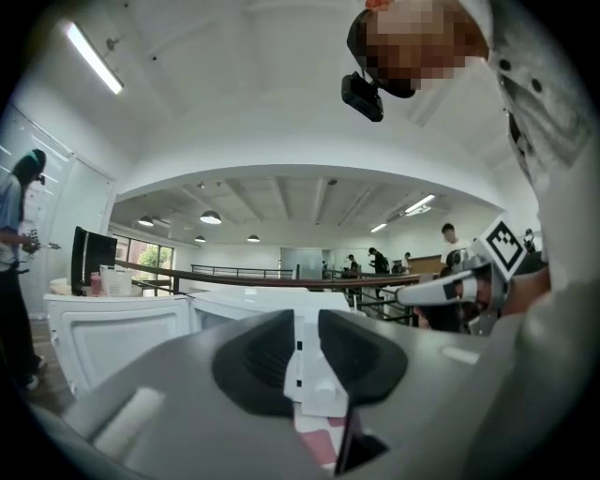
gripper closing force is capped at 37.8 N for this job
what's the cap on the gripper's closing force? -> 37.8 N
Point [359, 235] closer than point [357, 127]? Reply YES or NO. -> NO
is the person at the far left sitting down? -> no, they're standing up.
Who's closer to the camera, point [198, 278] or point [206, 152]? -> point [198, 278]
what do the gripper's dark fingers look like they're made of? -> black plastic or rubber
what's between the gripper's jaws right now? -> a white piece, with something red and white below it
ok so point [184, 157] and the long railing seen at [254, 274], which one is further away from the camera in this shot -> long railing seen at [254, 274]
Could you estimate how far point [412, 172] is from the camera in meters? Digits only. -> 1.38
